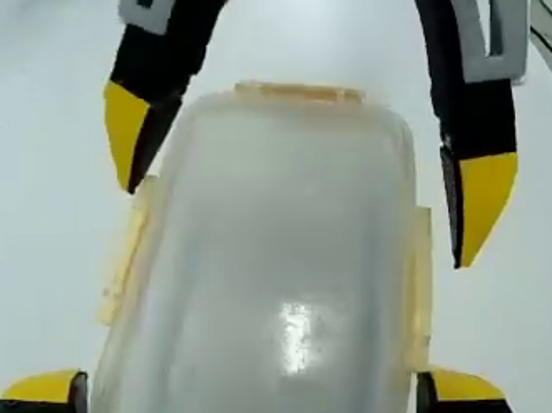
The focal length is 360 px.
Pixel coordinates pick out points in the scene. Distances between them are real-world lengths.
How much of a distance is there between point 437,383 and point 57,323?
0.21 meters

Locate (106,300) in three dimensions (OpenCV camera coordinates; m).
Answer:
(-0.103, 0.057, 0.192)

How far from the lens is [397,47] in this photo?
29.2 centimetres

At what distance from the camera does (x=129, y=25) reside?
0.11 m

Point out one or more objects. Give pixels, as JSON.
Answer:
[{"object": "clear plastic container", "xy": [270, 325]}]

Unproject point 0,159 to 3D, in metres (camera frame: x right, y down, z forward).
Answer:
(-0.263, -0.046, 0.263)

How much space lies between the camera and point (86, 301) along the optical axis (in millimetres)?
194

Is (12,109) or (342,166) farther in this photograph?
(12,109)

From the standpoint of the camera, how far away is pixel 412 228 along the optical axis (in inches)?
7.78

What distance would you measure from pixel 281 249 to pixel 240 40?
0.708 feet

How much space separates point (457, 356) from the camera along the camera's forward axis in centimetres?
16.5

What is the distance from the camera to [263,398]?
15.2cm

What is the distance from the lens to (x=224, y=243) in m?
0.20

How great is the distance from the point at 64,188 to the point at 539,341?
0.35m

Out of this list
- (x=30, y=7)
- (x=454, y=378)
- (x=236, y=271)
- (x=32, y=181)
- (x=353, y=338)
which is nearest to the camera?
(x=454, y=378)

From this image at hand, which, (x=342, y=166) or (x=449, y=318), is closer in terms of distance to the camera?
(x=449, y=318)

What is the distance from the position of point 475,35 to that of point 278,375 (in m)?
0.16

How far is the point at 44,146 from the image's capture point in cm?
26.3
